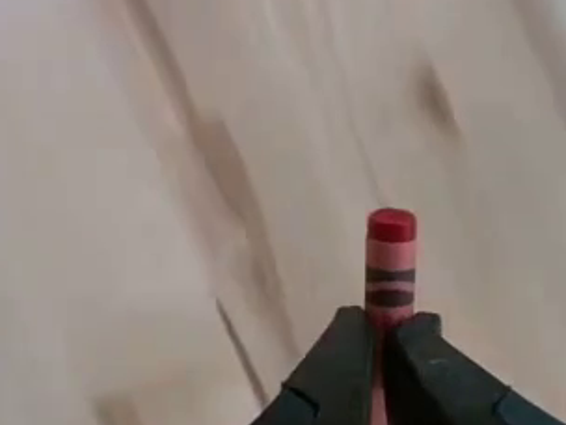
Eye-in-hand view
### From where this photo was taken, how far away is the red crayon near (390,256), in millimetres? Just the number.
100

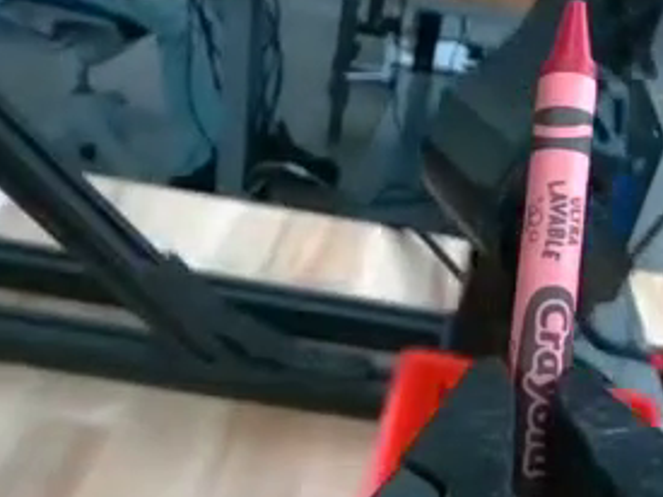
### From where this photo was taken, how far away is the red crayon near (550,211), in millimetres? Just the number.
98

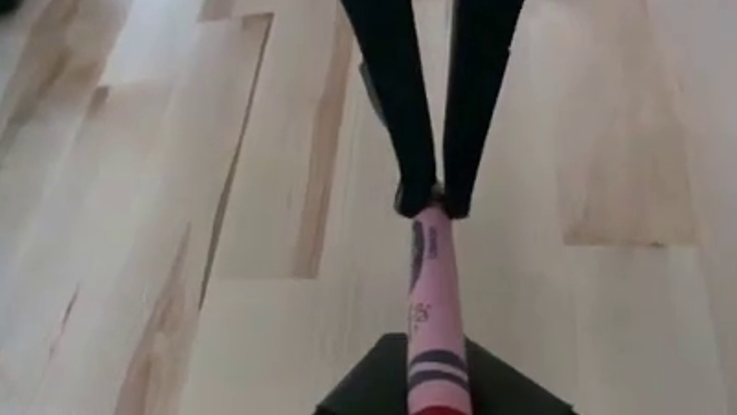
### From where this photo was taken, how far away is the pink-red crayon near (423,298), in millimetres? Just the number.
105

